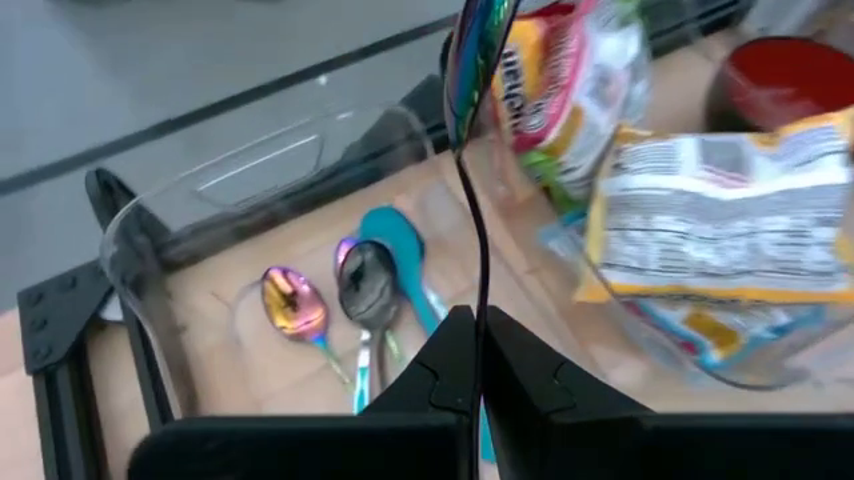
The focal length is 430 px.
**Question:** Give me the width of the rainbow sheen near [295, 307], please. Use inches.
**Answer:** 1.6 in.

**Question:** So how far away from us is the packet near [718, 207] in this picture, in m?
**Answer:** 0.221 m.

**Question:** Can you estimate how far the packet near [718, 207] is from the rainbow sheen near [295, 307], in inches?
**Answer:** 9.8 in.

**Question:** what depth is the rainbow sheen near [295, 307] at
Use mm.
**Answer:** 278 mm.

